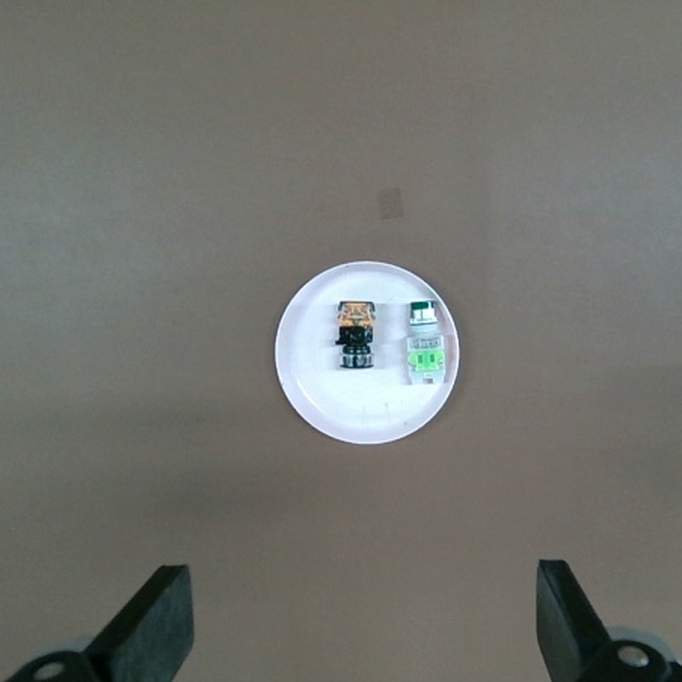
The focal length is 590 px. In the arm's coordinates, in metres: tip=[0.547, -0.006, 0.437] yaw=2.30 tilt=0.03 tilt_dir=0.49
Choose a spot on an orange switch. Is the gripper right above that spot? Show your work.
Orange switch: pixel (356, 334)
Spot straight below the gripper: (397, 367)
Offset right in the picture ≈ -0.040 m
Offset up in the picture ≈ 0.037 m
Picture right, in the arm's axes = (cos(yaw), sin(yaw)) = (cos(2.30), sin(2.30)) = (-0.666, 0.746)
Picture up, in the arm's axes = (-sin(yaw), cos(yaw)) = (-0.746, -0.666)
Move = offset right · picture right + offset up · picture up = -0.040 · (-0.666, 0.746) + 0.037 · (-0.746, -0.666) = (-0.001, -0.054) m
New position = tip + move = (0.547, -0.006) + (-0.001, -0.054) = (0.546, -0.060) m
Distance to move = √((-0.001)² + (-0.054)²) = 0.054 m
Lined up (within 0.02 m)? 0.054 ≥ 0.02, so no
